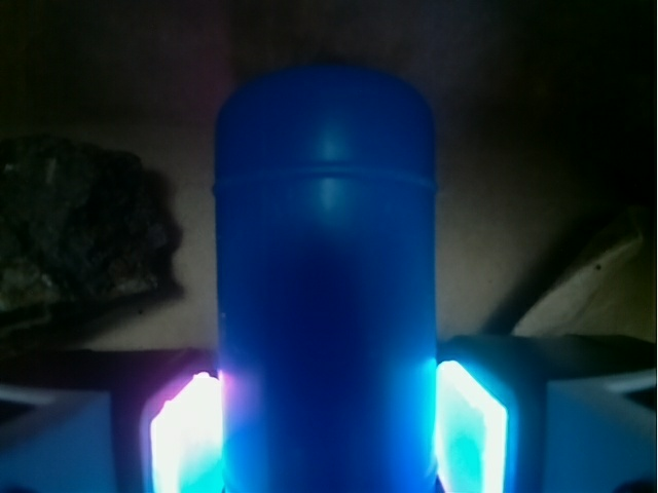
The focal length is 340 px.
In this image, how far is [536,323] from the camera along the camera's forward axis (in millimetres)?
81
